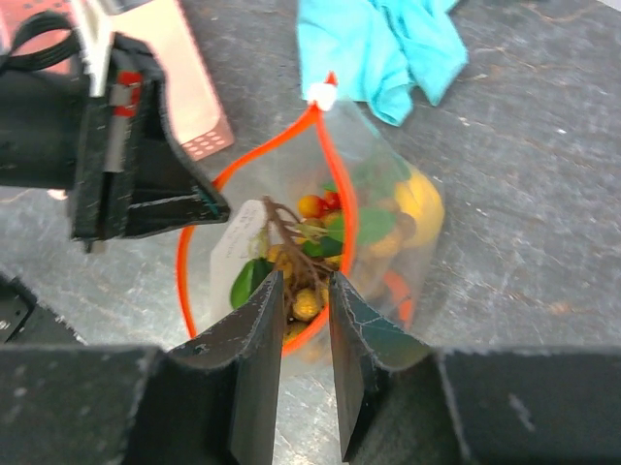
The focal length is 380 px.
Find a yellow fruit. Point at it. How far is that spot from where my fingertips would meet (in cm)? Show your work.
Where the fingertips would meet: at (305, 276), depth: about 14.9 cm
Yellow fruit: at (305, 310), depth: about 27.9 cm
Forward = object depth - fingertip depth = 27.9 - 14.9 = 13.0 cm
Right of the fingertips: about -0.2 cm
Down from the fingertips: about 4.0 cm
Straight-line distance = sqrt(forward^2 + right^2 + down^2) = sqrt(13.0^2 + (-0.2)^2 + 4.0^2) = 13.6 cm
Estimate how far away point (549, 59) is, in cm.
44.4
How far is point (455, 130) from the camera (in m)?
0.447
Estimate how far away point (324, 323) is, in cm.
24.5
